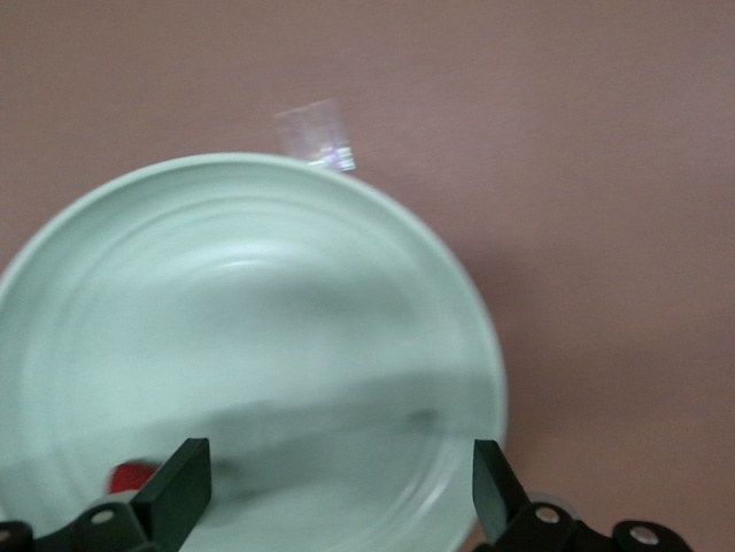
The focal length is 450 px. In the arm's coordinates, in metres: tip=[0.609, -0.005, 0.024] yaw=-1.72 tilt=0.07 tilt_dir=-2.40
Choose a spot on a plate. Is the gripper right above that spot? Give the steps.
Plate: pixel (248, 301)
Going straight down, the gripper lands at: (343, 418)
Error right in the image ≈ -0.038 m
Error up in the image ≈ 0.052 m
Image right, in the arm's axes = (cos(yaw), sin(yaw)) = (cos(-1.72), sin(-1.72)) = (-0.149, -0.989)
Image up, in the arm's axes = (-sin(yaw), cos(yaw)) = (0.989, -0.149)
Move = error right × image right + error up × image up = -0.038 × (-0.149, -0.989) + 0.052 × (0.989, -0.149) = (0.057, 0.030) m
New position = tip + move = (0.609, -0.005) + (0.057, 0.030) = (0.666, 0.025) m
Length of the move = √(0.057² + 0.030²) = 0.064 m
Lined up (within 0.02 m)? 0.064 ≥ 0.02, so no
